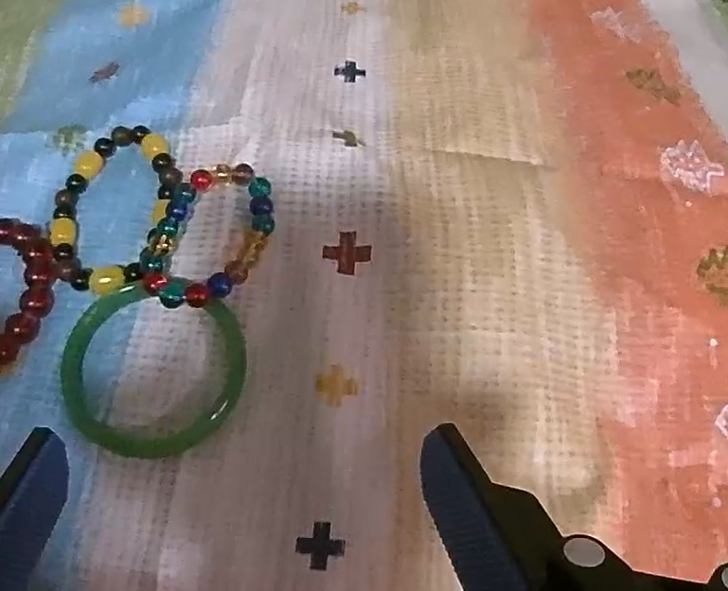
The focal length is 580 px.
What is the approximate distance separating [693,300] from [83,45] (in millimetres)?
360

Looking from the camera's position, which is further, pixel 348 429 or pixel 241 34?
pixel 241 34

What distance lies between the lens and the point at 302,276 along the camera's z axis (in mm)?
232

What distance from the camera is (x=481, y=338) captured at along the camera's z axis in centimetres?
22.2

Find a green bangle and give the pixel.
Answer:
(151, 379)

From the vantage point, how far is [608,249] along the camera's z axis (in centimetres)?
24.6

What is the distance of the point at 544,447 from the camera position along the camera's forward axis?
0.204 metres

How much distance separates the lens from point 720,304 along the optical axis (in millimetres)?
240

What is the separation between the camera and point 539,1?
0.341 meters

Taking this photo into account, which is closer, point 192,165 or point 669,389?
point 669,389

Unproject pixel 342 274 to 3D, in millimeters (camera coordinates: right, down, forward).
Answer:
(-9, -8, 232)

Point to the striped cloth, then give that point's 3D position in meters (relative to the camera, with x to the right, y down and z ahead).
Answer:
[585,204], at (0.105, -0.041, 0.257)

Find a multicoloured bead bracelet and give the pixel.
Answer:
(220, 234)

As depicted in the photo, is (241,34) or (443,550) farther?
(241,34)

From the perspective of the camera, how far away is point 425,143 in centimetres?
26.8

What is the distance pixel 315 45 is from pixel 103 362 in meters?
0.203

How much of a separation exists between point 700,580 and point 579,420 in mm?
87

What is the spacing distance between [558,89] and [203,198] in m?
0.200

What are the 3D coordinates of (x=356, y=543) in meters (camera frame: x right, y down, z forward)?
(0.000, 0.082, 0.182)

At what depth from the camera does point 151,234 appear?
9.25 inches
